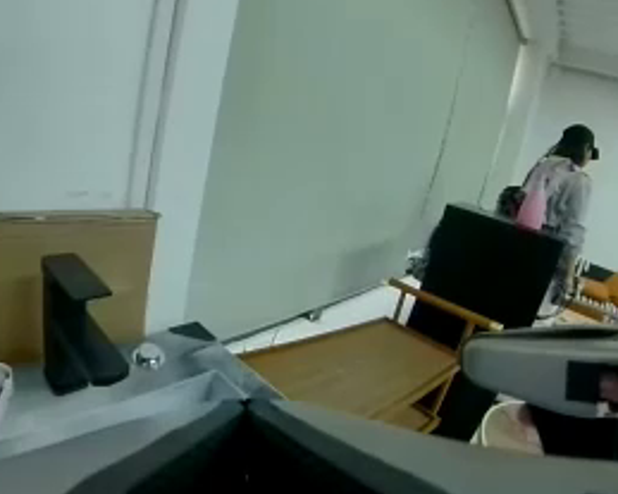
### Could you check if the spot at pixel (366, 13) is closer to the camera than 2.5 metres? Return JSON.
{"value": true}

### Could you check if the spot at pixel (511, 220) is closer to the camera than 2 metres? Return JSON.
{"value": true}

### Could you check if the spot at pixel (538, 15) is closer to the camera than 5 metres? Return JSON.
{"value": true}

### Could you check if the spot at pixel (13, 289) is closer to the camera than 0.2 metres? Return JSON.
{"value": false}

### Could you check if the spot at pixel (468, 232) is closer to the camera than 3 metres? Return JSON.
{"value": true}

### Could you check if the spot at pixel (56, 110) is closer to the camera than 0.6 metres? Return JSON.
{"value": true}

